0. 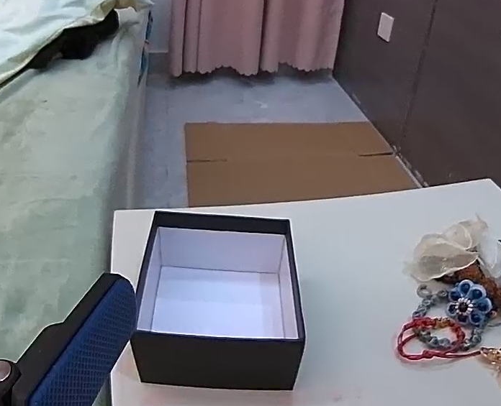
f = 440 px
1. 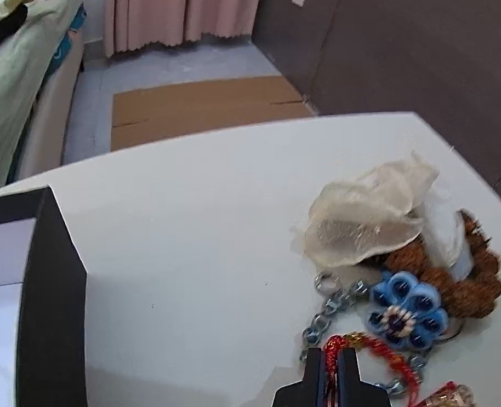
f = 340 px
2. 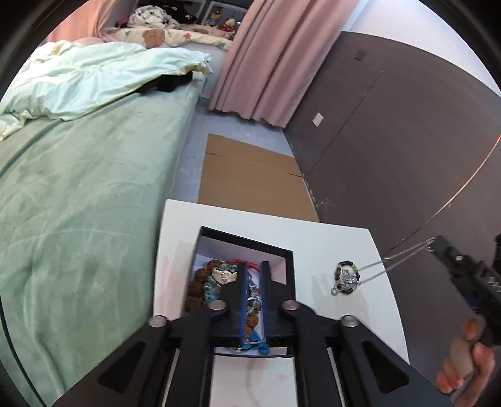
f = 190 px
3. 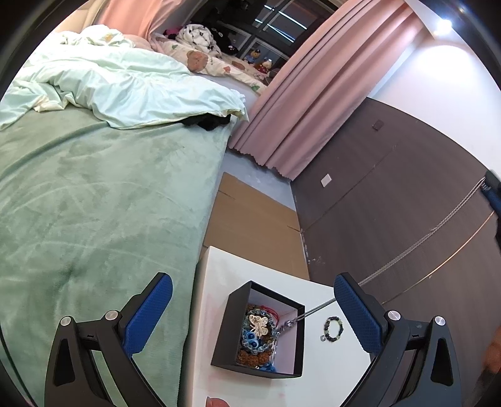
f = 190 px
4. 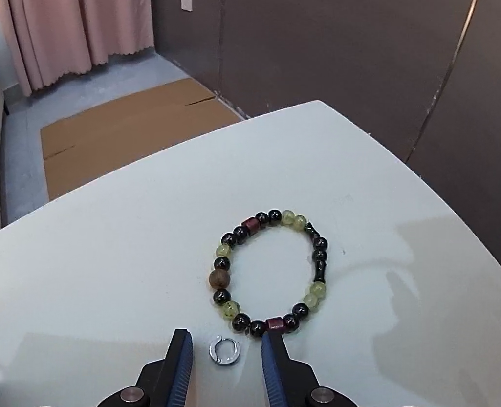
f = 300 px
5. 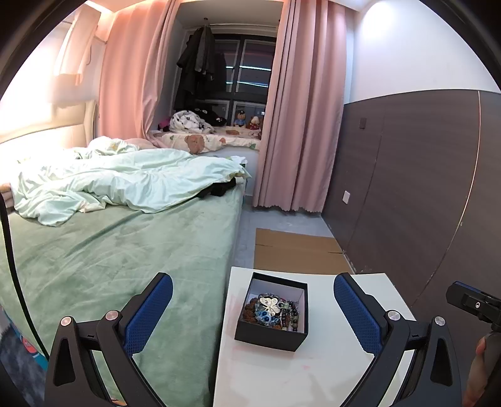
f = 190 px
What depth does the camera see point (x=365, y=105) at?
1114 millimetres
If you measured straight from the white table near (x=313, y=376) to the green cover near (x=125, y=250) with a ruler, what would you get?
484 millimetres
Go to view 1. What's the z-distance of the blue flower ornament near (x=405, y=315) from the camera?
130 millimetres
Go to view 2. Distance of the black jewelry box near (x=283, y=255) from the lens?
211 millimetres
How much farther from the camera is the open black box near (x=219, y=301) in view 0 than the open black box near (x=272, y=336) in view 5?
99 millimetres
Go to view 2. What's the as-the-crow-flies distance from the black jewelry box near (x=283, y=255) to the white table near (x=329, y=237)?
172 millimetres
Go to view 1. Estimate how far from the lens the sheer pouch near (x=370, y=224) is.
150 millimetres
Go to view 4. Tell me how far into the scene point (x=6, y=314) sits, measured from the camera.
111 millimetres
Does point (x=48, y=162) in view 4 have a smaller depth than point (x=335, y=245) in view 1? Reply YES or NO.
NO
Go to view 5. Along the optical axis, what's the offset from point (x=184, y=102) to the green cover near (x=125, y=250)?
-1460 millimetres
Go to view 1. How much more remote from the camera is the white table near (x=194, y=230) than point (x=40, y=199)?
71 millimetres
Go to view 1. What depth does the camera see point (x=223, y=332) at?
143 millimetres
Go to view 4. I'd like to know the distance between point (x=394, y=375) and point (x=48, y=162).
1058 millimetres
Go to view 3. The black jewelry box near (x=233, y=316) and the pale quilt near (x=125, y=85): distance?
653 millimetres
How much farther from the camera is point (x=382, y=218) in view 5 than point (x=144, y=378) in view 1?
808 millimetres
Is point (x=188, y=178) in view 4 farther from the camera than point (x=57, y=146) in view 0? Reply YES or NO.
NO
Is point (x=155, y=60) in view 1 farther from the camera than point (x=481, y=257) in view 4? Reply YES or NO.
YES
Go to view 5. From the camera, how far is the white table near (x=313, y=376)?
211 millimetres
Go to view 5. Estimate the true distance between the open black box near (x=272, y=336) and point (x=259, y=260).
951 millimetres
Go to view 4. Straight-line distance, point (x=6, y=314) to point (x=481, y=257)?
296 millimetres
